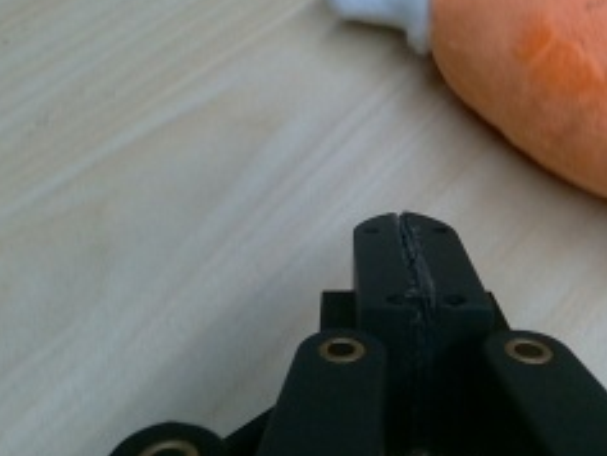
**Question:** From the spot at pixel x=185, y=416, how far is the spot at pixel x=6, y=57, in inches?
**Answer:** 4.9 inches

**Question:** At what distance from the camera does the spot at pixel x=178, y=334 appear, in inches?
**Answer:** 5.6 inches

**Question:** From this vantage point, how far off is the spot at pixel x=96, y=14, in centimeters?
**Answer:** 18.4 centimeters

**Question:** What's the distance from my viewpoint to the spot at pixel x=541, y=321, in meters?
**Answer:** 0.142 meters

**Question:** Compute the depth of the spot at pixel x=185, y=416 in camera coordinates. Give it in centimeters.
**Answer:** 13.5 centimeters

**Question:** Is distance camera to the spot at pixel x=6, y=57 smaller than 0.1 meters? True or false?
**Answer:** False

